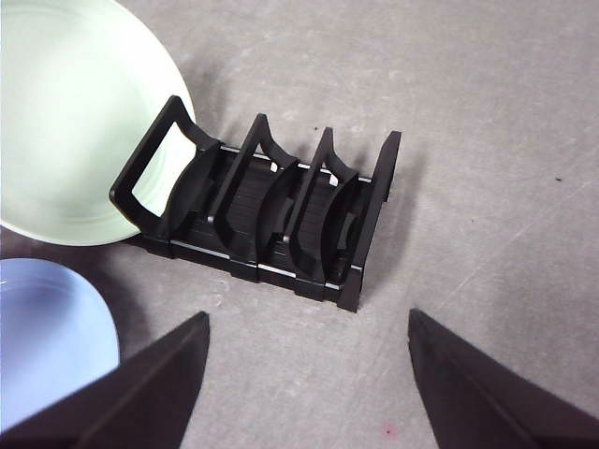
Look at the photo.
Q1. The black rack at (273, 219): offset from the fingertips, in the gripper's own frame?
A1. 28 millimeters to the left; 53 millimeters down; 227 millimeters forward

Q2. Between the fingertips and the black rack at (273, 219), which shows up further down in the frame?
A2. The fingertips

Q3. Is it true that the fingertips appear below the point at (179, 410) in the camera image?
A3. No

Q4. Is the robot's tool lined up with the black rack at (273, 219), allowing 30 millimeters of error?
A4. No

